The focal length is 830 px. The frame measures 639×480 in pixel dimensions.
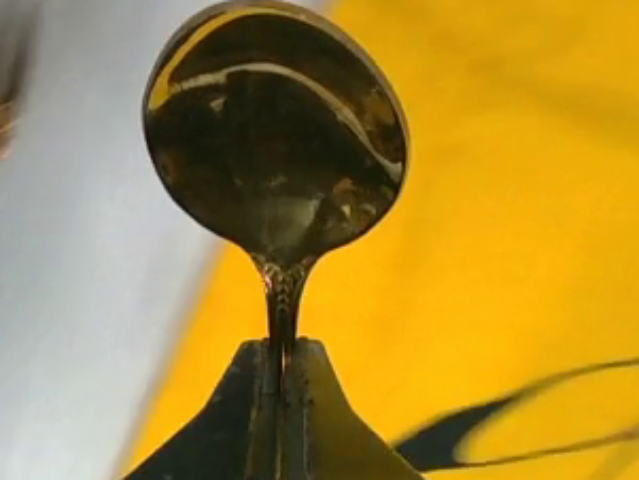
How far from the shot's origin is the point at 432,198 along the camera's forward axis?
0.765 feet

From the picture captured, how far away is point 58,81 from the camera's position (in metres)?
0.21

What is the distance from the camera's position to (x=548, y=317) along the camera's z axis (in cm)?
25.8

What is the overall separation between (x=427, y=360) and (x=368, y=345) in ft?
0.07

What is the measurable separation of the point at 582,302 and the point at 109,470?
160 mm

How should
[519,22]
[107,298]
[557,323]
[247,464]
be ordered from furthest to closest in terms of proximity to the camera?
[557,323] > [107,298] > [519,22] > [247,464]

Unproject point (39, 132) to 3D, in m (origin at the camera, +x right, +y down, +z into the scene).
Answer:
(-0.073, -0.028, 0.211)

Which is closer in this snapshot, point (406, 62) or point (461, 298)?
point (406, 62)

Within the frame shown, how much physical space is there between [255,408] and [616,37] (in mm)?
157

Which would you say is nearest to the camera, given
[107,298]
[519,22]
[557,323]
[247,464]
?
[247,464]

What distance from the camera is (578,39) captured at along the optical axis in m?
0.22

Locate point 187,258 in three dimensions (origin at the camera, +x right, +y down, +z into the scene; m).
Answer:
(-0.037, 0.005, 0.234)

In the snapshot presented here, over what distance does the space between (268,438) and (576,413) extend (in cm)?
20.6

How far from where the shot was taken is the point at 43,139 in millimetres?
212

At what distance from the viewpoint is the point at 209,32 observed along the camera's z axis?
11.7 centimetres

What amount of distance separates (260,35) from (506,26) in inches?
4.46

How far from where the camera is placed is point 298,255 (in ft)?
0.40

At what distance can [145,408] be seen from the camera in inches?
10.15

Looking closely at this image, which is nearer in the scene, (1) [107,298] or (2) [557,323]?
(1) [107,298]

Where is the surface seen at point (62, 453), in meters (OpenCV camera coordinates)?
(-0.083, 0.069, 0.263)

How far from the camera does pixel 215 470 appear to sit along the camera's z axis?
8.6 cm

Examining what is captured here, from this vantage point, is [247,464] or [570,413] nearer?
[247,464]

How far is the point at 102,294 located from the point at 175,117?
0.424ft
